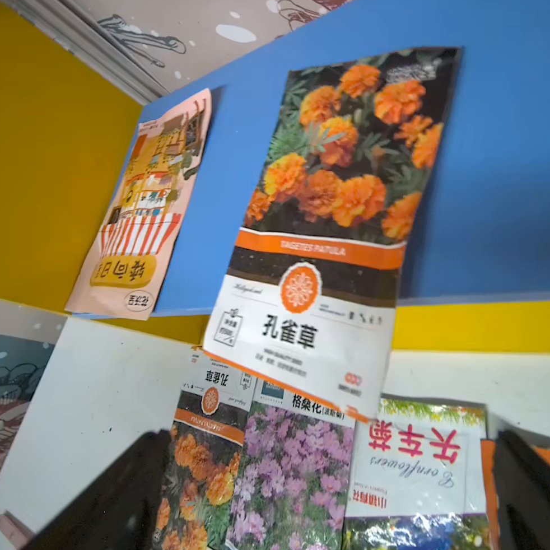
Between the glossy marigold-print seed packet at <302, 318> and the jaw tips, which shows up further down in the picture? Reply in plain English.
The jaw tips are further down in the picture.
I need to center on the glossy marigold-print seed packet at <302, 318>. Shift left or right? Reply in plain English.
From the hand's current position, the glossy marigold-print seed packet at <302, 318> is to the left.
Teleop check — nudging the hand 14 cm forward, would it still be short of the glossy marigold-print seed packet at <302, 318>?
No
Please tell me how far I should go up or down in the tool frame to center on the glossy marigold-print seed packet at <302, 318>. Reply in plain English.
The gripper's vertical error to the glossy marigold-print seed packet at <302, 318>, expressed in its own frame, is 2.7 cm down.
